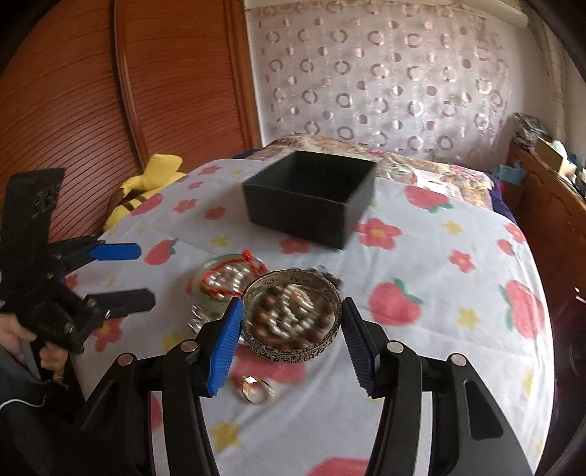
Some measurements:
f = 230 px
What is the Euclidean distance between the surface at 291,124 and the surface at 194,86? about 1372 mm
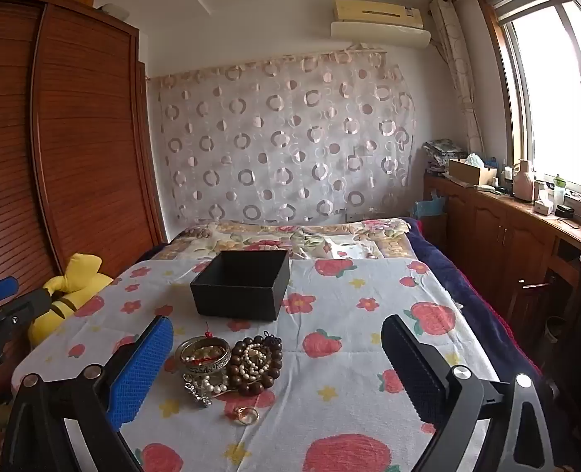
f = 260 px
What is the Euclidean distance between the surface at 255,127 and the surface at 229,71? about 579 mm
